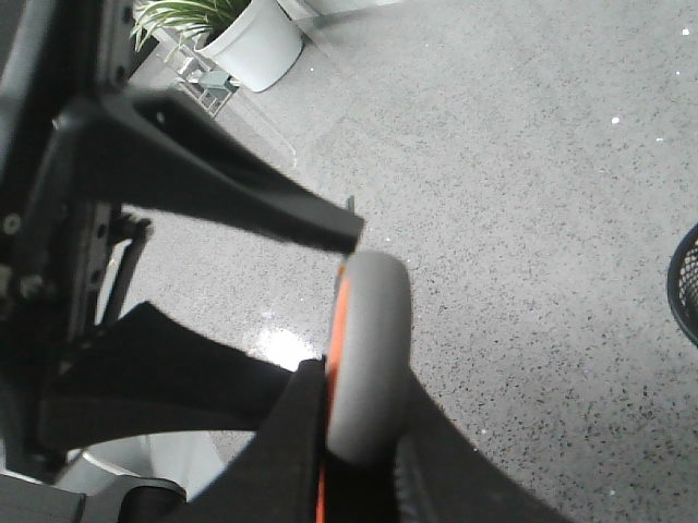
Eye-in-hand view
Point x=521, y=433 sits 13.3 inches from the camera.
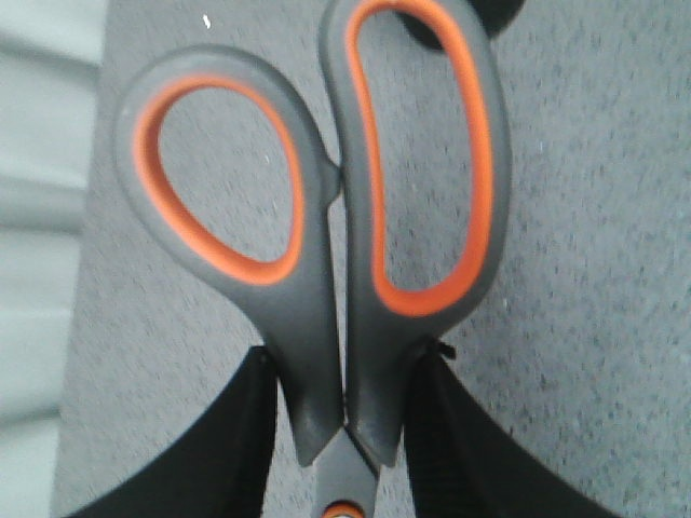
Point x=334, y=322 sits 4.6 inches from the camera.
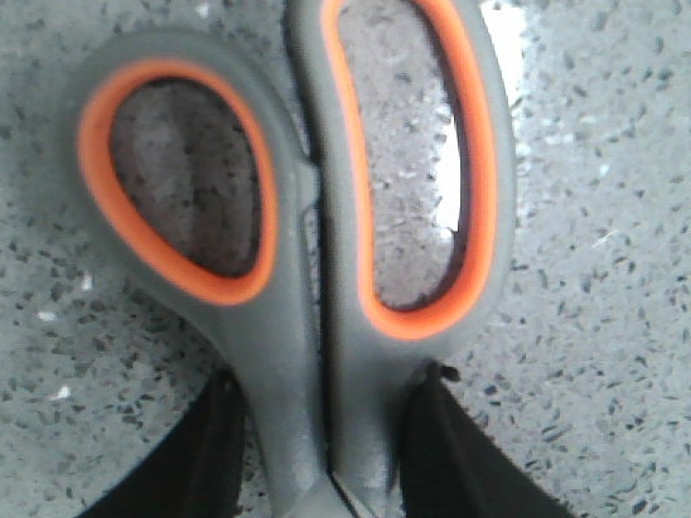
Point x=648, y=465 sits 5.2 inches from the camera.
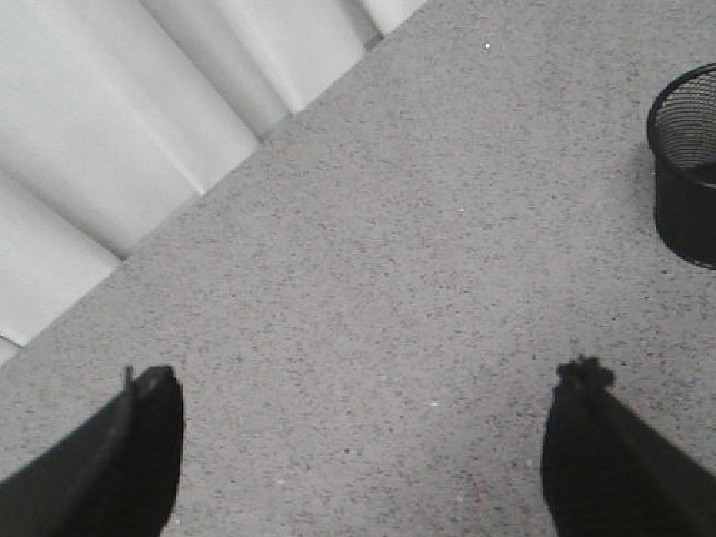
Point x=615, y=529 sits 3.6 inches from the camera.
